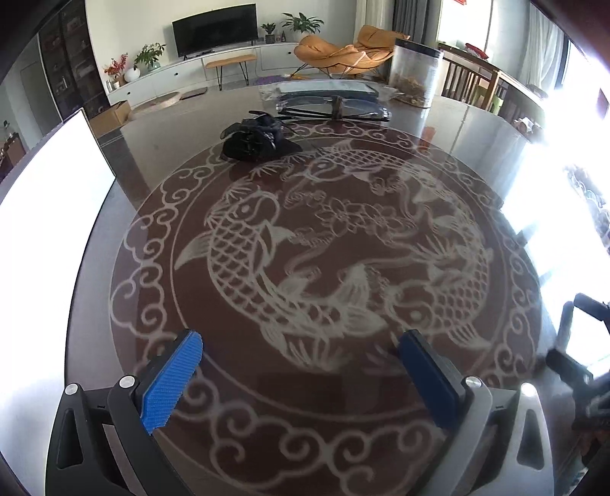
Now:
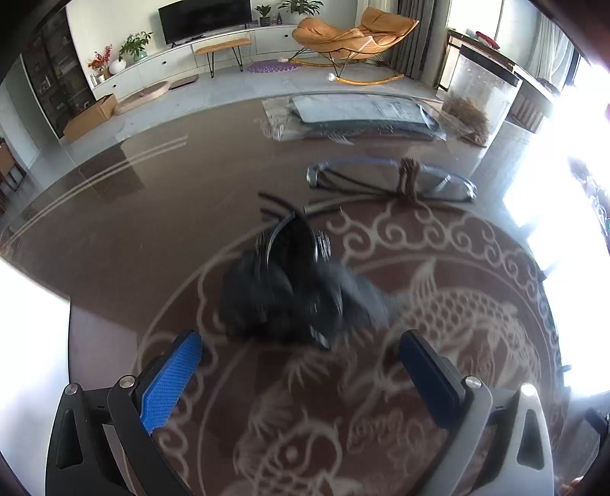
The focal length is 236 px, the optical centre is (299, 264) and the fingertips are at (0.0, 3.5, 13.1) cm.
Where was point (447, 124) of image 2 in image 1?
[385, 92]
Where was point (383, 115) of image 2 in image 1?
[335, 88]
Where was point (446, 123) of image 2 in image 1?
[386, 92]
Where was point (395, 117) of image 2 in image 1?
[344, 88]
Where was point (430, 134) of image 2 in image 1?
[371, 98]
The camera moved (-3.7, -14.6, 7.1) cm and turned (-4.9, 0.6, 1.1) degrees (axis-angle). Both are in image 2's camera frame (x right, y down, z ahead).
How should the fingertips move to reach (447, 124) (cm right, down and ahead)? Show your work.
Match in image 1: (385, 92)
Lens distortion: too large to triangulate
Depth by eye: about 19.5 cm
Right of the camera: about 17.0 cm
Down from the camera: about -16.1 cm
Offset = (right, down, depth) - fingertips = (17.0, -16.1, 19.5) - (0.0, 3.5, 13.1) = (17.0, -19.6, 6.4) cm
Between the fingers? no
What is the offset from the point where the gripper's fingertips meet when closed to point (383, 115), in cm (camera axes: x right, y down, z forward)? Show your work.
Match in image 1: (335, 88)
Lens distortion: too large to triangulate
Depth by eye: about 19.0 cm
Right of the camera: about 8.4 cm
Down from the camera: about -14.9 cm
Offset = (right, down, depth) - fingertips = (8.4, -14.9, 19.0) - (0.0, 3.5, 13.1) = (8.4, -18.4, 5.9) cm
Between the fingers? no
